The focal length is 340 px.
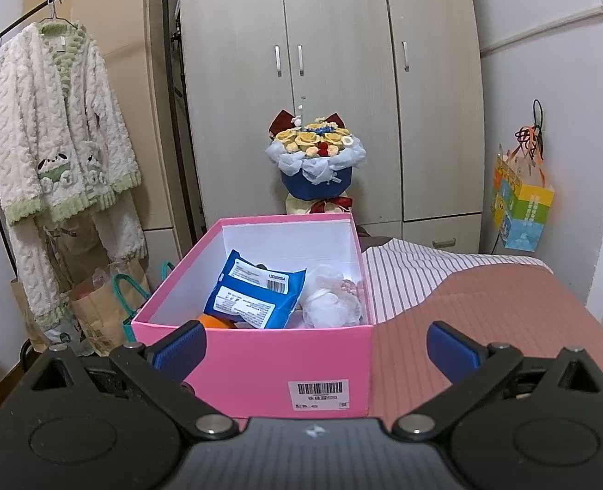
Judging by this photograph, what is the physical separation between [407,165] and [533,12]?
0.710m

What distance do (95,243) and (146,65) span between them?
75.7 cm

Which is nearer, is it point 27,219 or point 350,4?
point 27,219

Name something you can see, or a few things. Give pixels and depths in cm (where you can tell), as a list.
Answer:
- blue packet [256,293]: 36.6 cm
- fluffy robe [60,153]: 82.1 cm
- white mesh puff [332,300]
- pink box [258,365]: 26.8 cm
- wardrobe [332,74]: 104.1 cm
- flower bouquet [316,157]: 87.3 cm

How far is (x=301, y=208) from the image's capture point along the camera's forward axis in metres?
1.003

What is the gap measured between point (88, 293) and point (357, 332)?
47.90 inches

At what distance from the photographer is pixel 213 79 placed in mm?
1029

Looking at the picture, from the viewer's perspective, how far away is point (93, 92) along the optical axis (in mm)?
948

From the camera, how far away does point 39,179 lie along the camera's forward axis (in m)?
0.771

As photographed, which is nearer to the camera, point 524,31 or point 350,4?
point 524,31

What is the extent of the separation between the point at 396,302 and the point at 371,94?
2.778 ft

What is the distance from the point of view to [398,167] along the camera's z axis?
1.167m

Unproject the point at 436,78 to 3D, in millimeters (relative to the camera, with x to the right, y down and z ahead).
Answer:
(474, -590, 1049)

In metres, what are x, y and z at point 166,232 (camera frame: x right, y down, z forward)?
(-0.550, -0.051, 1.333)

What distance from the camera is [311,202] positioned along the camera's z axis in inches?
39.01

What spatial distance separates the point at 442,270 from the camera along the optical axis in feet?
1.766

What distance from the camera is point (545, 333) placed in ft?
1.165

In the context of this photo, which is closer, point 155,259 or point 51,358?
point 51,358
